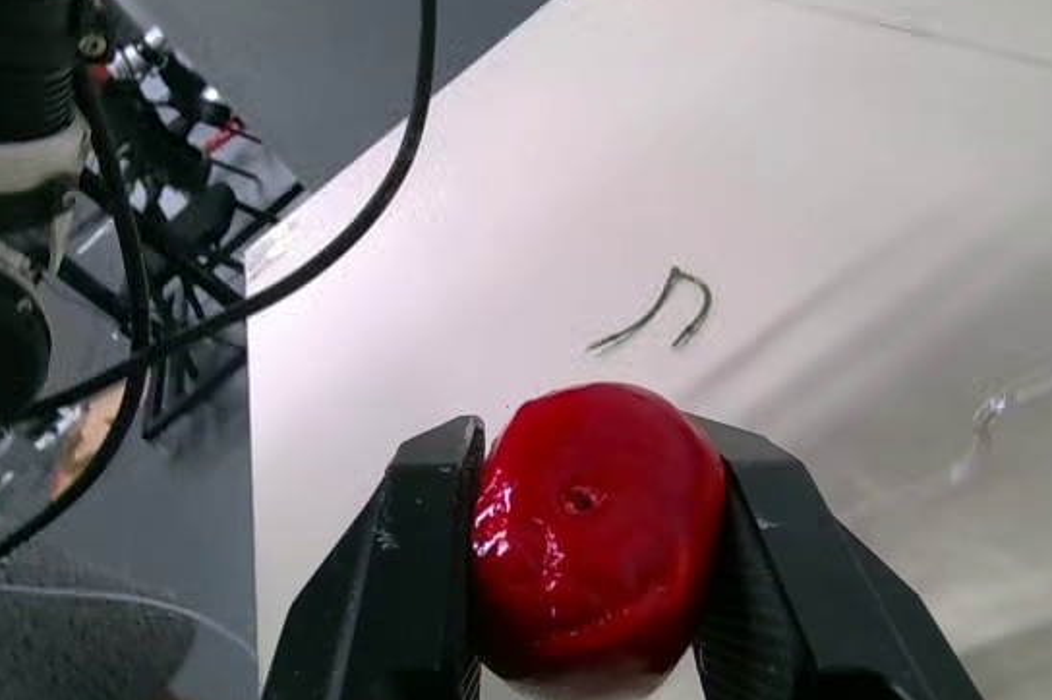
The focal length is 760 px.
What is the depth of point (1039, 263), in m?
0.226
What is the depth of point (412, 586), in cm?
6.1
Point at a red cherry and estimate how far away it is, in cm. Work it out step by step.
Pixel: (600, 494)
Edge pixels: (475, 527), (712, 561)
Size in the image = sqrt((712 - 475)^2 + (561 - 527)^2) = 239 px
Physical size ≈ 2.2 cm
Depth = focal length * physical size / size in the image = 760 * 2.2 / 239 = 7.0 cm
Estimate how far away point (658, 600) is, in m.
0.067
